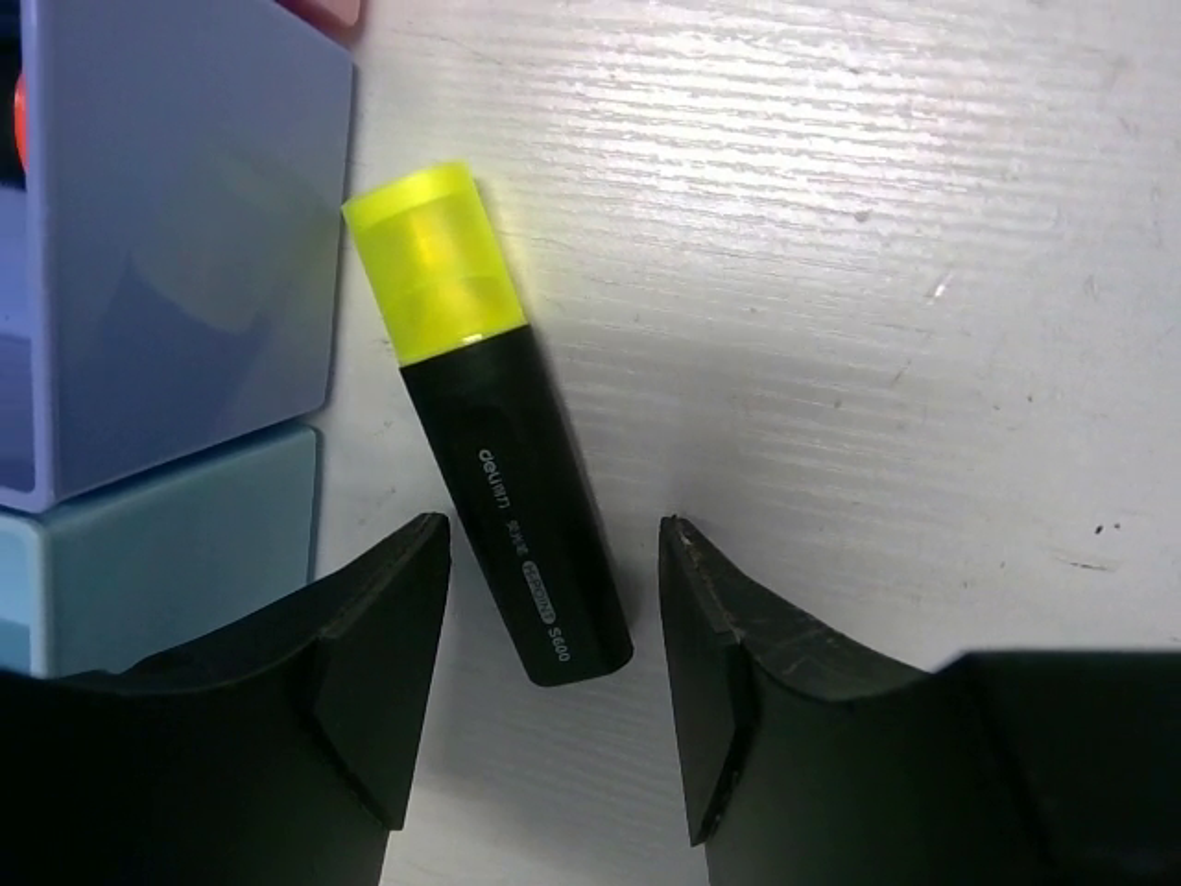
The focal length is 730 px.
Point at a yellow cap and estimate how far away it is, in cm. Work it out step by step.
Position in the image: (432, 259)
Edges: (402, 180), (464, 344)
Size in pixels = √((464 − 402)² + (344 − 180)²) = 175 px
Actual size ≈ 3.1 cm
Distance = focal length × actual size / size in pixels = 730 × 3.1 / 175 = 12.9 cm
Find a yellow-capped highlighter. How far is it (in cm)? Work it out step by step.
Position in the image: (465, 346)
Edges: (400, 182), (595, 676)
Size in pixels = √((595 − 400)² + (676 − 182)²) = 531 px
Actual size ≈ 10.3 cm
Distance = focal length × actual size / size in pixels = 730 × 10.3 / 531 = 14.2 cm
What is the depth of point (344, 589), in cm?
10.1
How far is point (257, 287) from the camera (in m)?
0.121
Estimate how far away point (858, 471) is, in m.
0.142
